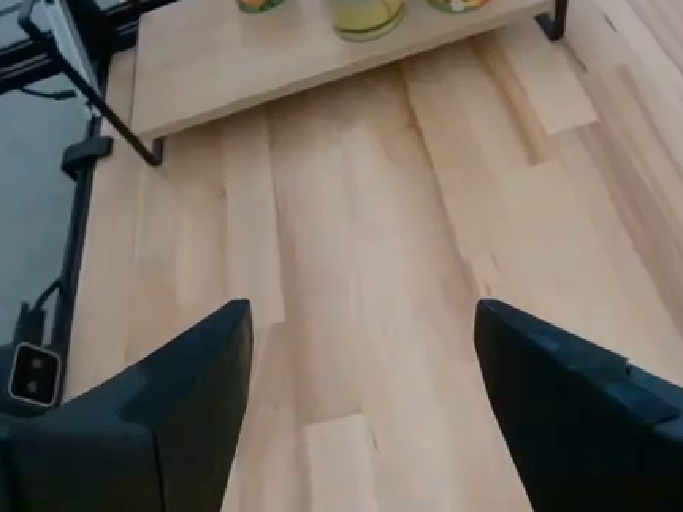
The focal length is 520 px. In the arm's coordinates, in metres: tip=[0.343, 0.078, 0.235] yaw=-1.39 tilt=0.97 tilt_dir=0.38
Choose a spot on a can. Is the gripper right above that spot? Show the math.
Can: pixel (374, 10)
Where the gripper would land: (456, 482)
Offset right in the picture ≈ -0.012 m
Offset up in the picture ≈ 0.354 m
Picture right, in the arm's axes = (cos(yaw), sin(yaw)) = (cos(-1.39), sin(-1.39)) = (0.180, -0.984)
Picture up, in the arm's axes = (-sin(yaw), cos(yaw)) = (0.984, 0.180)
Move = offset right * picture right + offset up * picture up = -0.012 * (0.180, -0.984) + 0.354 * (0.984, 0.180) = (0.346, 0.076) m
Target = tip + move = (0.343, 0.078) + (0.346, 0.076) = (0.689, 0.154) m
Length of the move = sqrt(0.346^2 + 0.076^2) = 0.354 m
Lined up (within 0.02 m)? 0.354 >= 0.02, so no
